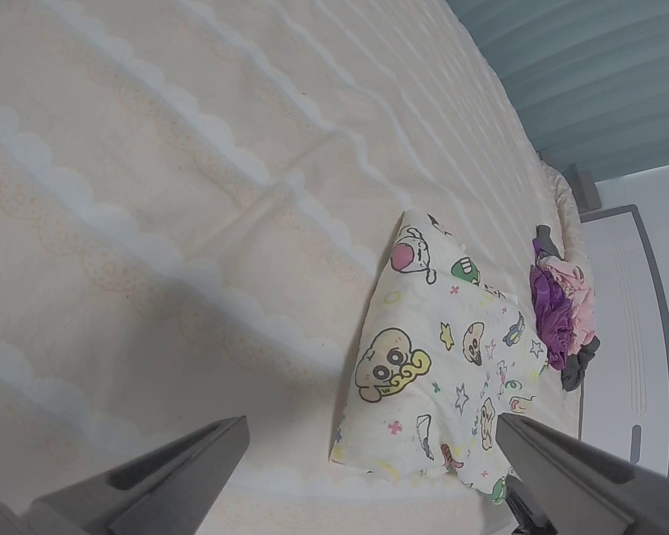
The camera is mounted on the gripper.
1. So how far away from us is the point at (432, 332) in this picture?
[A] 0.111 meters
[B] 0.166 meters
B
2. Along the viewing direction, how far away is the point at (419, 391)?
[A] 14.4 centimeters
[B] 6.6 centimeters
A
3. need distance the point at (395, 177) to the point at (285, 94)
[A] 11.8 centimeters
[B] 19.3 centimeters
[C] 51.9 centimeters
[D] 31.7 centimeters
A
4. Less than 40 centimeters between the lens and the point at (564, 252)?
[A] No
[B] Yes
A
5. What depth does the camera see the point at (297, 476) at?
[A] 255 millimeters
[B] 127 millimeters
B
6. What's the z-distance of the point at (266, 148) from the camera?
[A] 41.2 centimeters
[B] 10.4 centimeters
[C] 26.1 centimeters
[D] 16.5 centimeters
D
